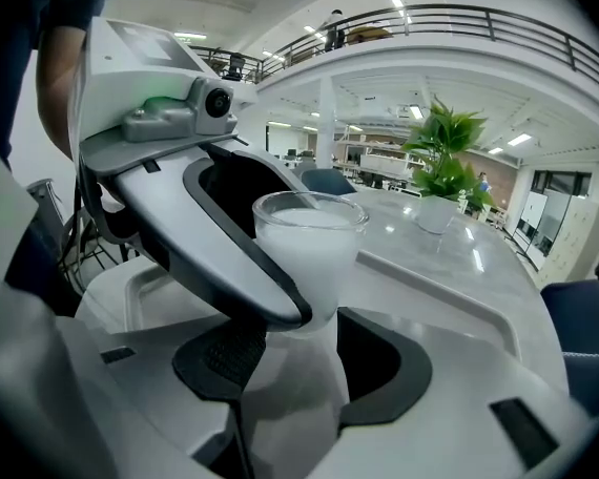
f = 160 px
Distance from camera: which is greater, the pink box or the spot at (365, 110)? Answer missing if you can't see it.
missing
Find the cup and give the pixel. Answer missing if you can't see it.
(309, 249)
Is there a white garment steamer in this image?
no
